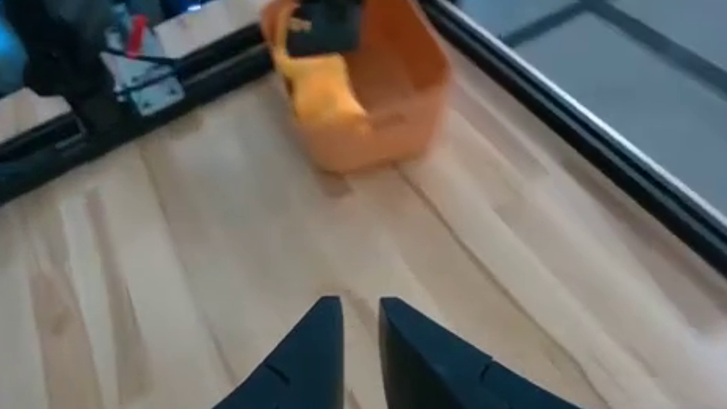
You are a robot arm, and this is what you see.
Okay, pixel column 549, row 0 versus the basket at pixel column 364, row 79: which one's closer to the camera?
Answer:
The basket at pixel column 364, row 79
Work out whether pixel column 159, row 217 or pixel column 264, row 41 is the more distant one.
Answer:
Pixel column 264, row 41
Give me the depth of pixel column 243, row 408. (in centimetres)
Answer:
Roughly 5.8cm
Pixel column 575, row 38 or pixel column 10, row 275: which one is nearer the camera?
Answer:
Pixel column 10, row 275
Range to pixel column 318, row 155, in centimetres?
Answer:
Roughly 45.7cm
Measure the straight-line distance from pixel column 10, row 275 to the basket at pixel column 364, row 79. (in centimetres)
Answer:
Roughly 40.4cm
